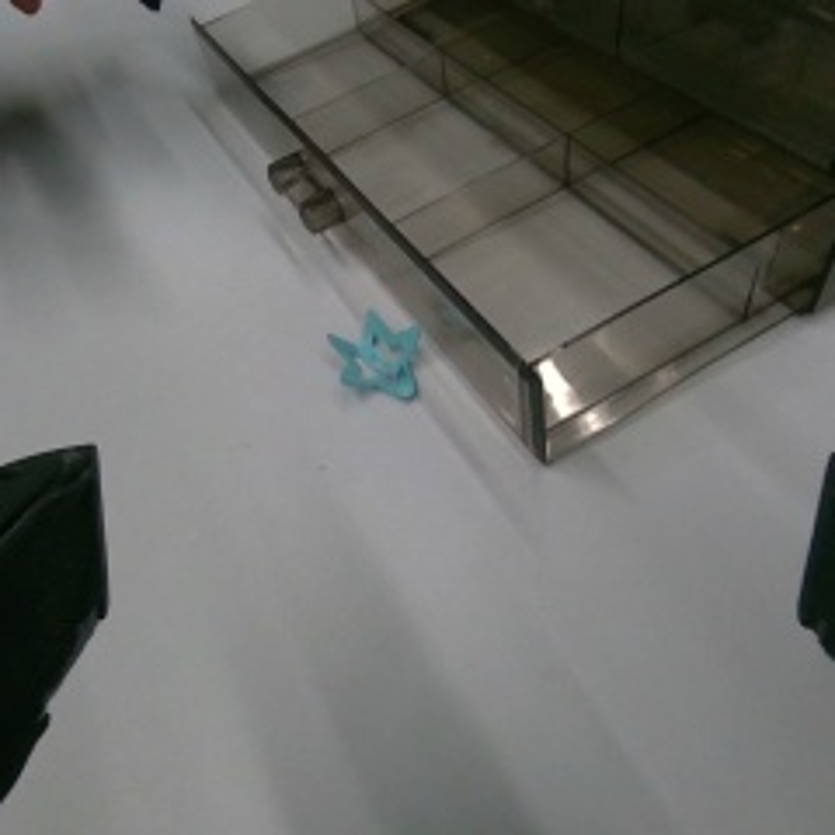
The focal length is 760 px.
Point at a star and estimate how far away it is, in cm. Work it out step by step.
Pixel: (380, 360)
Edges: (334, 351), (414, 357)
Apparent size = sqrt((414 - 334)^2 + (357 - 351)^2) = 80 px
True size ≈ 2.2 cm
Depth = focal length * true size / apparent size = 760 * 2.2 / 80 = 20.9 cm
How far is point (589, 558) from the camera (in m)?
0.160
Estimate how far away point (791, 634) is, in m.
0.143
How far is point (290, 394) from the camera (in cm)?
20.3
